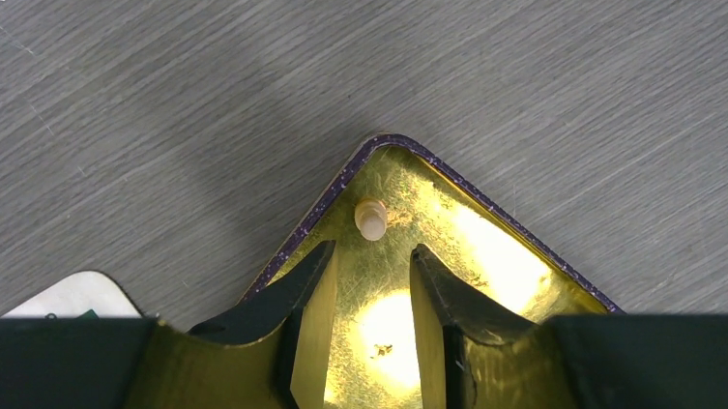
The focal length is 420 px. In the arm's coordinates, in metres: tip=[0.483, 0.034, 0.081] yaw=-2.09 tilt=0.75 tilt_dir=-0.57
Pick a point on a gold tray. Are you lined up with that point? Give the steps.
Gold tray: pixel (491, 248)
Going straight down, the gripper lands at: (368, 233)
Error right in the image ≈ 0.065 m
Error up in the image ≈ -0.015 m
Image right, in the arm's axes = (cos(yaw), sin(yaw)) = (cos(-2.09), sin(-2.09)) = (-0.496, -0.868)
Image up, in the arm's axes = (-sin(yaw), cos(yaw)) = (0.868, -0.496)
Move = error right * image right + error up * image up = 0.065 * (-0.496, -0.868) + (-0.015) * (0.868, -0.496) = (-0.045, -0.049) m
Target = tip + move = (0.483, 0.034) + (-0.045, -0.049) = (0.438, -0.015) m
Distance to move = sqrt((-0.045)^2 + (-0.049)^2) = 0.067 m
Lined up (within 0.02 m)? 0.067 >= 0.02, so no
